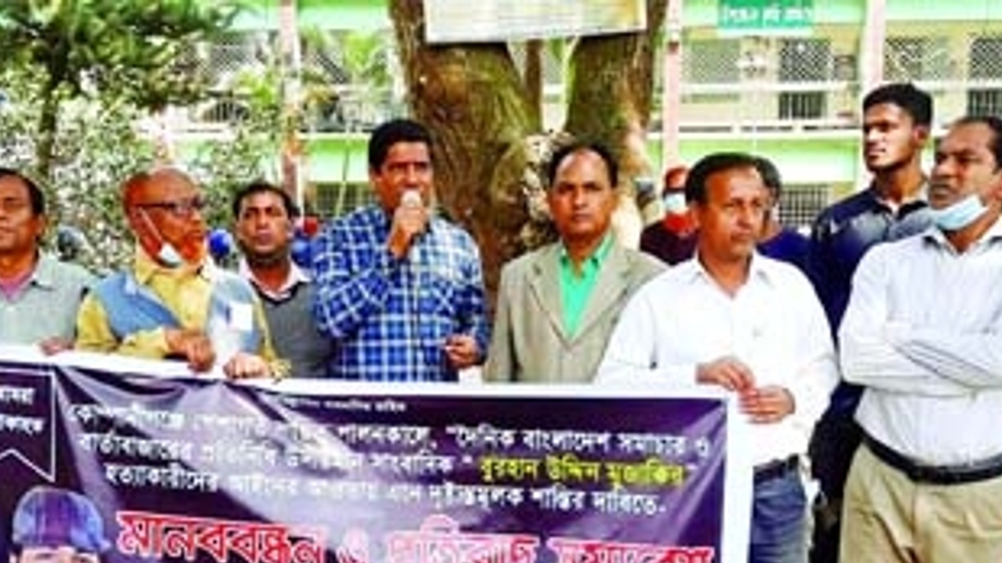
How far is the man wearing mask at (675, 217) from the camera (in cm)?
533.2
